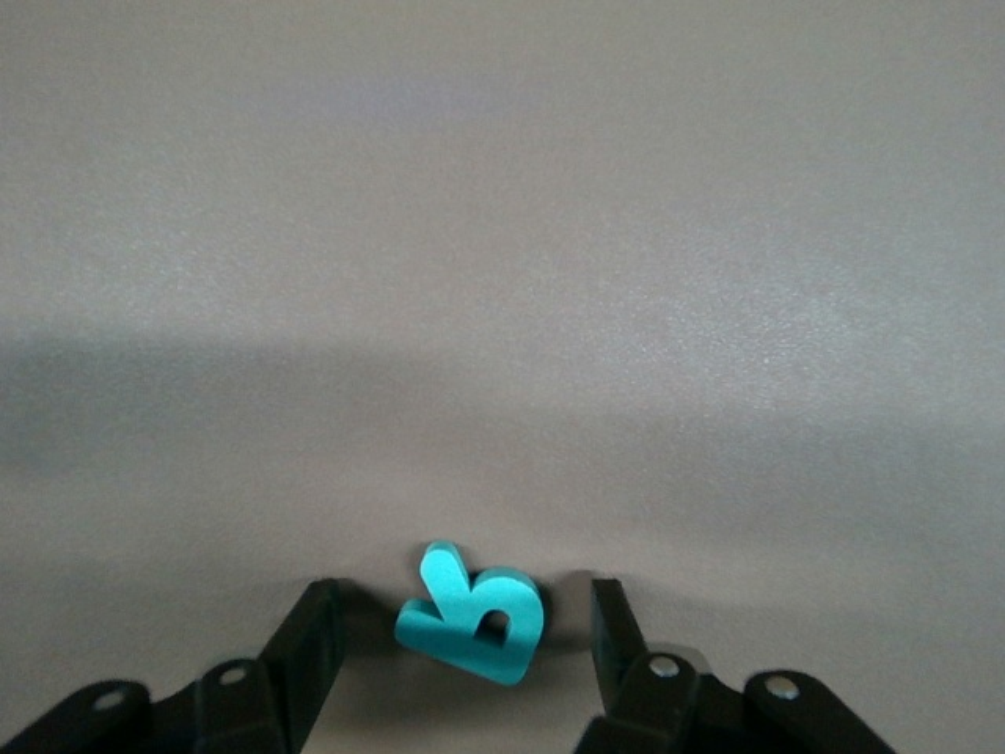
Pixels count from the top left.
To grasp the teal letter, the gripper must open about 0.029 m.
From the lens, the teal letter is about 0.148 m away.
